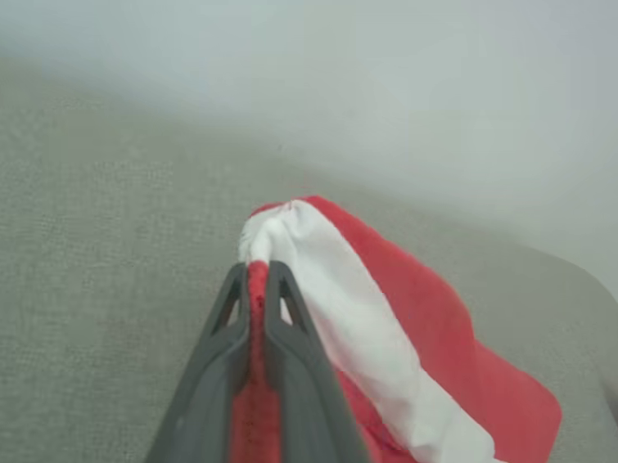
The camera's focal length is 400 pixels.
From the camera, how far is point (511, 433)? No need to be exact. Somewhere near 0.24 meters.
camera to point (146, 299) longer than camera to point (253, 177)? nope
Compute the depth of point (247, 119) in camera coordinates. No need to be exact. Approximately 0.50 meters.
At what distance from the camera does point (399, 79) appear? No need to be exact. Close to 0.50 meters.
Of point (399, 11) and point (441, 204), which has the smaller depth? point (399, 11)
